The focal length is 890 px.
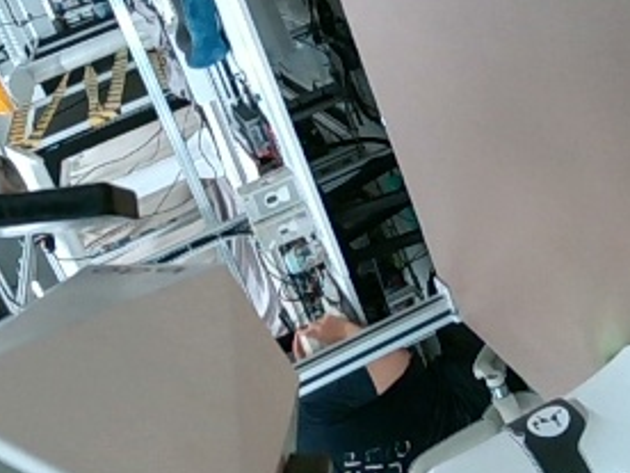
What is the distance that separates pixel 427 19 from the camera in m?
0.956

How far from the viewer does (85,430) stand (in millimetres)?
147

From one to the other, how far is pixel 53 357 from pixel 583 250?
741 millimetres

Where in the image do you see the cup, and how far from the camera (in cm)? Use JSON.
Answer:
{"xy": [35, 430], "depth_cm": 14.4}

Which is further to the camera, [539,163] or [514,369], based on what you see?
[514,369]

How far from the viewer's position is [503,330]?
3.988ft

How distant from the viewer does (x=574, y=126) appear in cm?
74.1

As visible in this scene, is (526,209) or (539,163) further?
(526,209)

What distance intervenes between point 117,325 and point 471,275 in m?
1.098

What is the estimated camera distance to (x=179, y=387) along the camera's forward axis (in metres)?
0.162

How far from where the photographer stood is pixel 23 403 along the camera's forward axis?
0.151 meters

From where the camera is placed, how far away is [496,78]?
85.1 cm

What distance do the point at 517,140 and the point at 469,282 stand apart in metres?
0.432

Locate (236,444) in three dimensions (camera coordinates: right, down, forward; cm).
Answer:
(-1.3, 3.4, 15.0)

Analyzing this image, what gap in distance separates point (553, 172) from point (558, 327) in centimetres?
24.4

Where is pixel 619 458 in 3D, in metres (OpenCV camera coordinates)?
(0.247, 0.179, 0.721)

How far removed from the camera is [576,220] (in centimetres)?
82.1

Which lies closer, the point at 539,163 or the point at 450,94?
the point at 539,163
